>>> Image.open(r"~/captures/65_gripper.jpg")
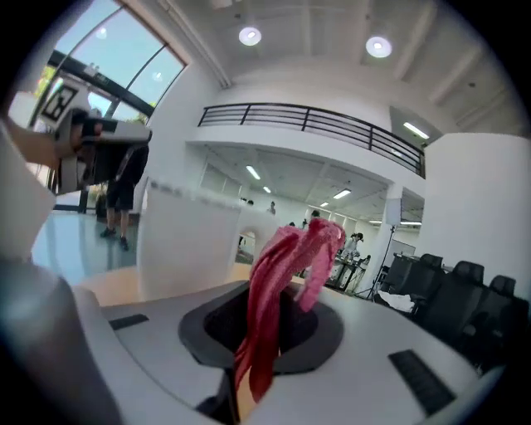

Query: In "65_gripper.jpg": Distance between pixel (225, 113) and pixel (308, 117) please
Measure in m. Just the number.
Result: 2.28
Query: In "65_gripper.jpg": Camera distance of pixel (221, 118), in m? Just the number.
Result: 2.92
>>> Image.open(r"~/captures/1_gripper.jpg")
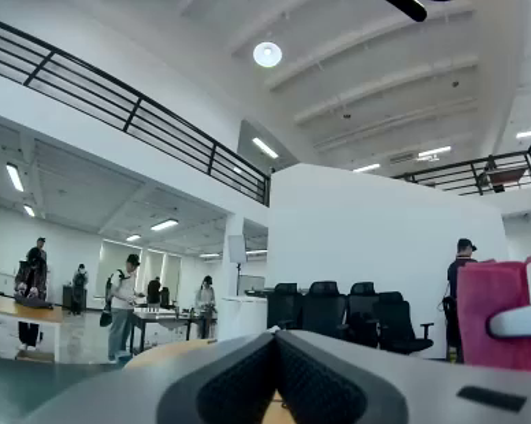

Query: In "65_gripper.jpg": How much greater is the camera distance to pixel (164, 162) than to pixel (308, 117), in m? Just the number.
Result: 0.38
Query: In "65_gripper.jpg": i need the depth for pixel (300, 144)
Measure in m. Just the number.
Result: 2.30
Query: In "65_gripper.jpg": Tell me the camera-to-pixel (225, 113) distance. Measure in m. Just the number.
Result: 2.90
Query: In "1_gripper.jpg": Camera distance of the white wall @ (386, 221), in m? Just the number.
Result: 3.12
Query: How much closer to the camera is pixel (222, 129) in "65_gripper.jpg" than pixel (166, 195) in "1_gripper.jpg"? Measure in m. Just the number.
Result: 0.88
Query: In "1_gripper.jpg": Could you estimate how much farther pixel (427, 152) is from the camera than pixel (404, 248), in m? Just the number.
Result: 3.43
